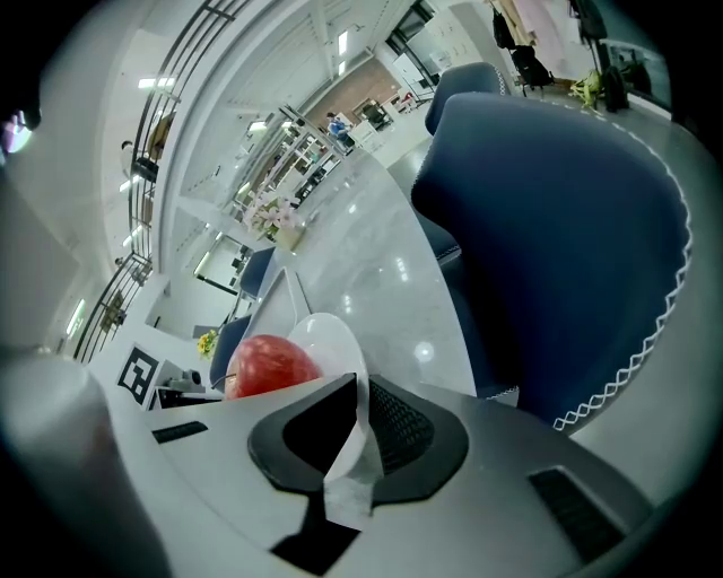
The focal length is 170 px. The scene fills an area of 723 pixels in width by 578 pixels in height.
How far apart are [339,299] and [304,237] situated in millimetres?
350

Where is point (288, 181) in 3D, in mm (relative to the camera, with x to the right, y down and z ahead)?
(-1068, -1588, 2073)

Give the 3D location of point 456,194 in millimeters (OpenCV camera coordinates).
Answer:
(144, -150, 223)

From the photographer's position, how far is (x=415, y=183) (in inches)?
11.75

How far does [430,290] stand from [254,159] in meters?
3.34

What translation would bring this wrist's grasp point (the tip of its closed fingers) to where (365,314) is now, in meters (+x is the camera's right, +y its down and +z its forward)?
(0.009, -0.029, 0.080)

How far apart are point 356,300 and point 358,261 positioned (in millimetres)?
63

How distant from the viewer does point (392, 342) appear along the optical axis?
148 millimetres

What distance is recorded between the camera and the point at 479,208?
0.20 meters

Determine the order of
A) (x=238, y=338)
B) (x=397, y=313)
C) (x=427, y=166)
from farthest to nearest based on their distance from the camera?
(x=238, y=338), (x=427, y=166), (x=397, y=313)

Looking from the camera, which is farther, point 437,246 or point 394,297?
point 437,246

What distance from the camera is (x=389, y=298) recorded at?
173mm

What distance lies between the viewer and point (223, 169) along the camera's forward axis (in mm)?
1640

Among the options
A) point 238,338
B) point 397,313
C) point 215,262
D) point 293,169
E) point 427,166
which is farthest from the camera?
point 215,262

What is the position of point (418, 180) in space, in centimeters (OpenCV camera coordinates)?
(10.4, -21.3, 28.2)

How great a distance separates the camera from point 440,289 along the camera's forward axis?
0.452 ft

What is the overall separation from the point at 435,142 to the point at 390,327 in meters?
0.27

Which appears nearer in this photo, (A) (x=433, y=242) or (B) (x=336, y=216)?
(B) (x=336, y=216)

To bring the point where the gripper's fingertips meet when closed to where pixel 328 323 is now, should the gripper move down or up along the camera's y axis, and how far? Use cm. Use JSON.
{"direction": "up", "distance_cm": 2.7}

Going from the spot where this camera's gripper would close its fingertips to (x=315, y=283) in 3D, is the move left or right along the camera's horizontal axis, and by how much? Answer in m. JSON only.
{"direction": "left", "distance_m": 0.079}

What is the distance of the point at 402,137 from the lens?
288.2 cm

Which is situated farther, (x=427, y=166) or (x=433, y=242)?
(x=433, y=242)

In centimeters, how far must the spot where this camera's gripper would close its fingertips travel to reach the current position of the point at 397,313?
7.3

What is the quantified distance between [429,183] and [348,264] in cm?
20.6

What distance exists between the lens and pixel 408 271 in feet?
0.56

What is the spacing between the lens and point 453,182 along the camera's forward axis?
21.1 cm

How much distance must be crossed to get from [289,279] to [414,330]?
29.6 cm
